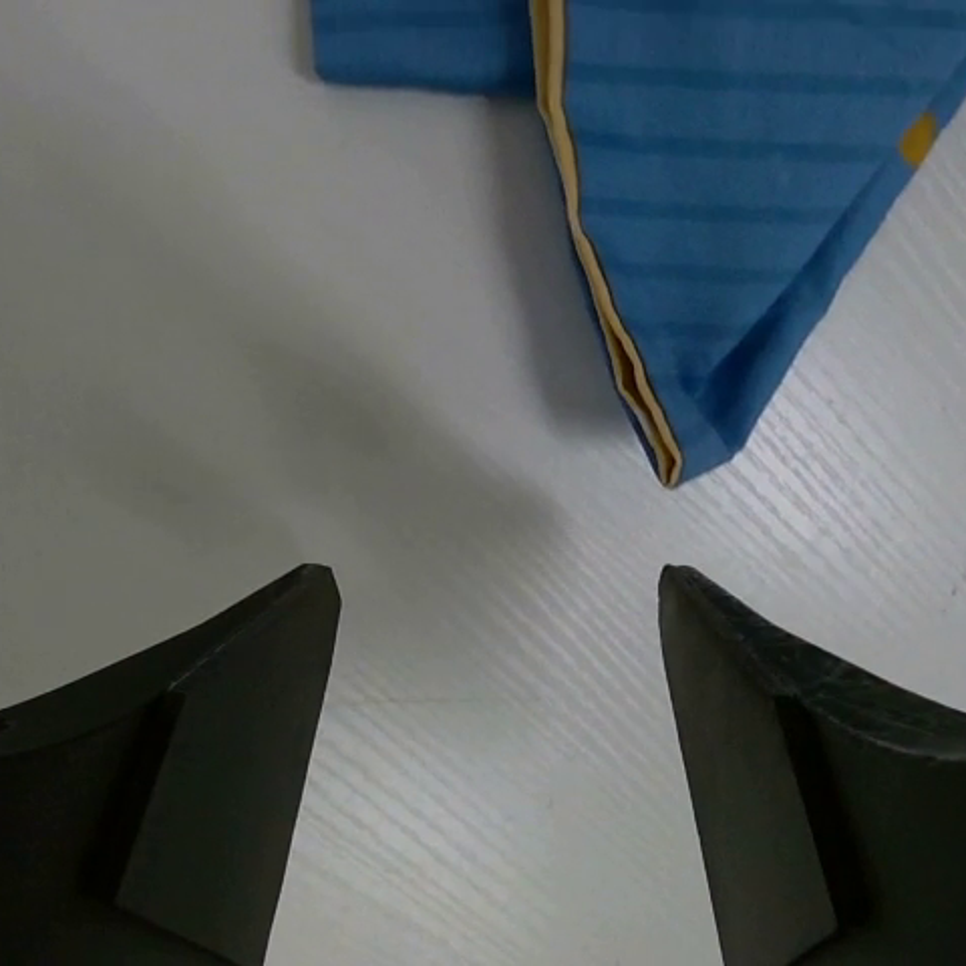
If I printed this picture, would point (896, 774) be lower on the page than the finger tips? yes
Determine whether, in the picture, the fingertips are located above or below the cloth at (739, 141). below
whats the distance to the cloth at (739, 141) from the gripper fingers 0.093m
